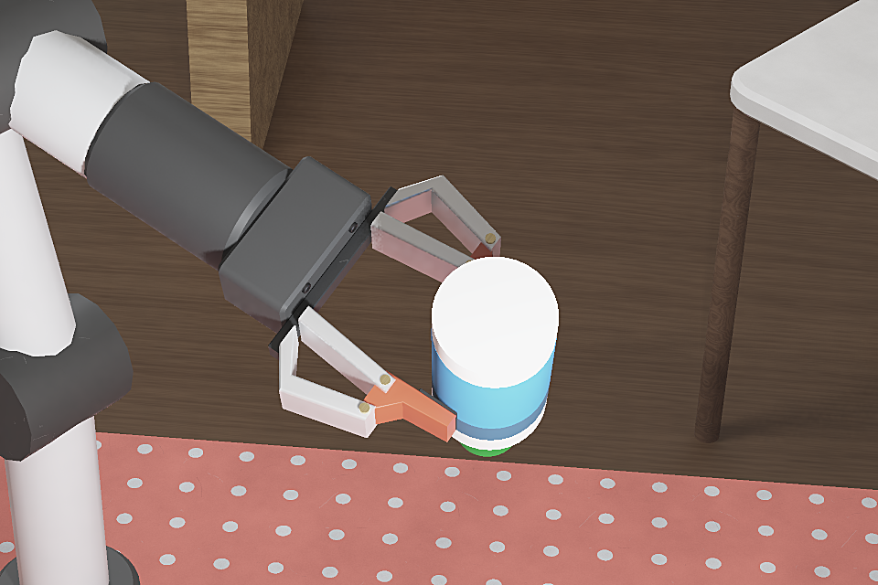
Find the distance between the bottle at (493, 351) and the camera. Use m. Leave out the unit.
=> 0.87
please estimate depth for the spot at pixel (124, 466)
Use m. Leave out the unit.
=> 1.44
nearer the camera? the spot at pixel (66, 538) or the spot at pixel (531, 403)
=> spot at pixel (531, 403)
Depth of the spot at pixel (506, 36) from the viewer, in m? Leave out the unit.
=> 3.15
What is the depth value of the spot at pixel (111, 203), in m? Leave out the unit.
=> 2.79
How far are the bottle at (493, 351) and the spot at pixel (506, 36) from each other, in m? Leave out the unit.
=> 2.32
